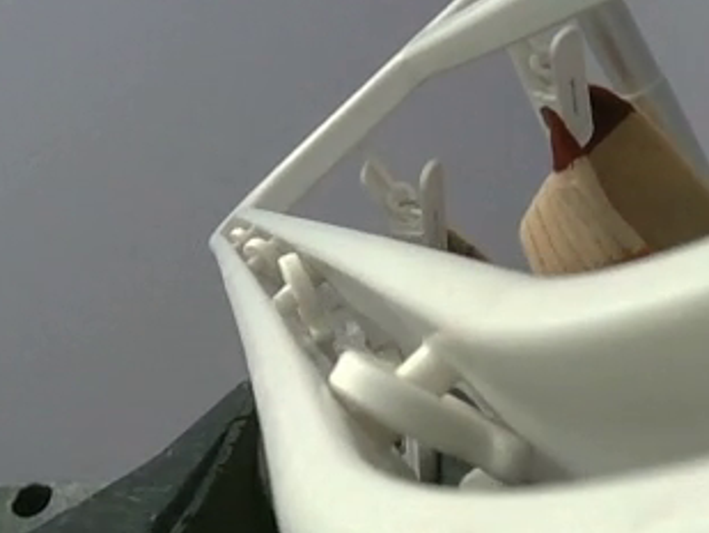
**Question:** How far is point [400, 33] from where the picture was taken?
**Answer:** 34.1 inches from the camera.

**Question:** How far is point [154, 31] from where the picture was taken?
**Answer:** 31.4 inches from the camera.

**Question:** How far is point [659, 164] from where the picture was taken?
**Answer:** 12.7 inches from the camera.

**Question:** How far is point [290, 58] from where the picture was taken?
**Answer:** 33.1 inches from the camera.

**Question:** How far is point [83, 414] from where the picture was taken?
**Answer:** 33.3 inches from the camera.

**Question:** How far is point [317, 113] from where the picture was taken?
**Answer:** 33.8 inches from the camera.

